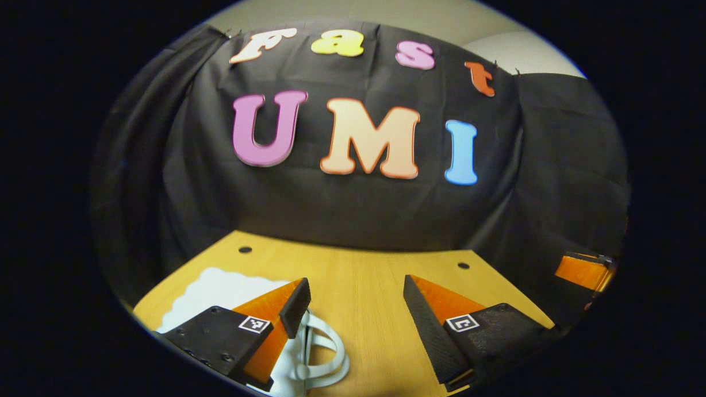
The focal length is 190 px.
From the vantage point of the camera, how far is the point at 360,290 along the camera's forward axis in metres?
0.455

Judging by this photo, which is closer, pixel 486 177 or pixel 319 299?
pixel 319 299

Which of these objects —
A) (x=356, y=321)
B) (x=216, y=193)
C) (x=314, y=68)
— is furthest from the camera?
(x=216, y=193)

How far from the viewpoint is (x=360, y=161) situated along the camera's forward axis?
606 millimetres

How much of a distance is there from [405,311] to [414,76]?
2.950 ft

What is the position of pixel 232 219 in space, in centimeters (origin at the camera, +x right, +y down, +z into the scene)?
(-52.6, 10.0, 67.5)

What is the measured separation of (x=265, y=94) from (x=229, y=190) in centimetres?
45.0

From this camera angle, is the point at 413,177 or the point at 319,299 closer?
the point at 319,299

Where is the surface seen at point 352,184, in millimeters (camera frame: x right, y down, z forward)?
(-1, -56, 626)

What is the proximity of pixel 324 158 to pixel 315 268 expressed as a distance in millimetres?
411

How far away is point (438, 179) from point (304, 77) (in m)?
0.667

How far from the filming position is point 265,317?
76mm

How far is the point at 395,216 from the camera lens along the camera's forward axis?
26.25 inches

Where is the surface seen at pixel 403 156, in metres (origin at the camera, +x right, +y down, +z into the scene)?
(0.177, -0.167, 0.611)

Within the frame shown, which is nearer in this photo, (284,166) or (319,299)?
(319,299)

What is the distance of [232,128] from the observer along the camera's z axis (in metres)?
0.550

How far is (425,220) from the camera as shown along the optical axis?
671 mm

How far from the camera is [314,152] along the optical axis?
0.591 m

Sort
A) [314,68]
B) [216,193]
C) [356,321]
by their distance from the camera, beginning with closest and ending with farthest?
[356,321] → [314,68] → [216,193]

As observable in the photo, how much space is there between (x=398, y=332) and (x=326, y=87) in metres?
0.849

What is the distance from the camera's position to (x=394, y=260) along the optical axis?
2.048 ft

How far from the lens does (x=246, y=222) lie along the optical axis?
2.221 ft

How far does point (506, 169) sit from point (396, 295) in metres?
0.758
